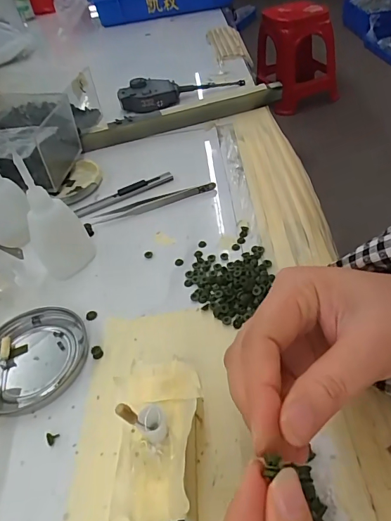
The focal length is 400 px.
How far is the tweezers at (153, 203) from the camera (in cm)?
40.5
